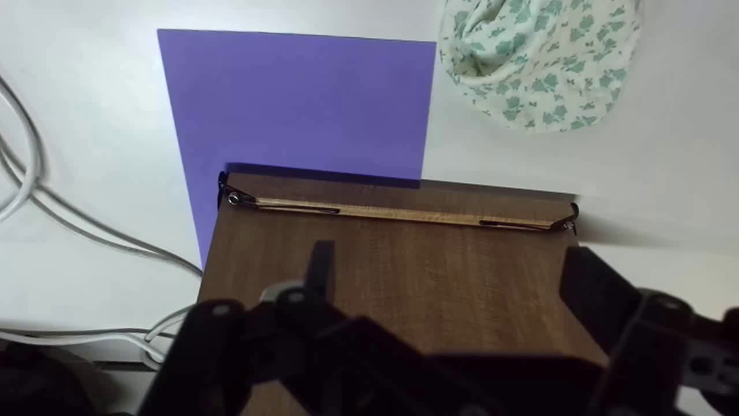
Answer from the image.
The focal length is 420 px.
the spot at (287,340) depth value ... 4.4 inches
the spot at (390,99) distance from viewpoint ... 17.2 inches
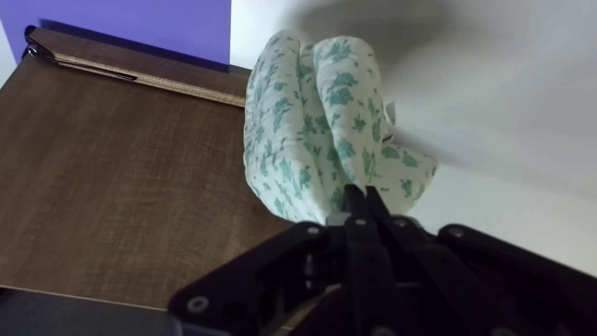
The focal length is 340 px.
the spot at (577,170) depth value ... 20.4 inches
the spot at (487,211) distance from viewpoint ... 22.8 inches
